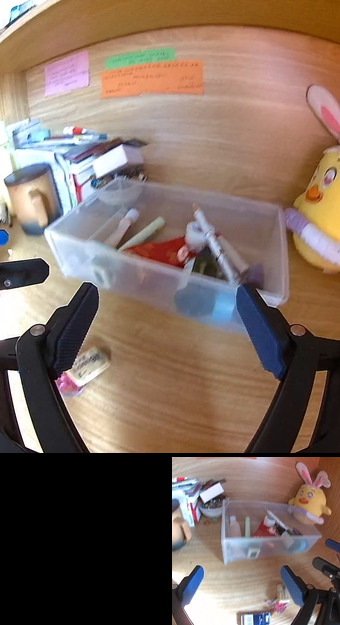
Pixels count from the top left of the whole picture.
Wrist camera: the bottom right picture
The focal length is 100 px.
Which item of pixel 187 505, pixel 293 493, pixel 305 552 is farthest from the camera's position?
pixel 293 493

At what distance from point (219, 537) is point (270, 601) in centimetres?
20.9

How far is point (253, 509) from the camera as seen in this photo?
0.296 metres

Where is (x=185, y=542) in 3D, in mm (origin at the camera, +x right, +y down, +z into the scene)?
(-172, 4, 189)

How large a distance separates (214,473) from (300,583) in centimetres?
37.8

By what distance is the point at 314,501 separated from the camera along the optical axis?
296 millimetres

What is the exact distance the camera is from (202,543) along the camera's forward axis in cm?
22.6

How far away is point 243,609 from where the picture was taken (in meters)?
0.145

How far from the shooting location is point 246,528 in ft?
0.899

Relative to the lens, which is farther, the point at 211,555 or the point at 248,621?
the point at 211,555

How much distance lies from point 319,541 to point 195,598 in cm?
44.4

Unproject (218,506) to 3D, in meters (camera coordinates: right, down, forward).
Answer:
(-0.111, -0.106, 0.262)

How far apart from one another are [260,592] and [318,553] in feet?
0.824

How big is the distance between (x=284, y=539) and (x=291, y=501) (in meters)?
0.313

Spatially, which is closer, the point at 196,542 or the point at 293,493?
the point at 196,542

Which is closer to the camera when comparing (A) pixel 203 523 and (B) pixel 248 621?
(B) pixel 248 621

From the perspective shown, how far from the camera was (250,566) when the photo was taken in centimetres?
21.2

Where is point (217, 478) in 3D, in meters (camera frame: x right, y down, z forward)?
(-0.130, -0.227, 0.274)

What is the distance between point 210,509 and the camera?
0.255 m

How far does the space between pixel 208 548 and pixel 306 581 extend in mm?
265

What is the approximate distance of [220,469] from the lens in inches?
9.84

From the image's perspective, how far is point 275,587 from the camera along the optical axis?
0.619 ft

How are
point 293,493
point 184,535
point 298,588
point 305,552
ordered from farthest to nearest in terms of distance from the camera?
point 293,493
point 305,552
point 184,535
point 298,588
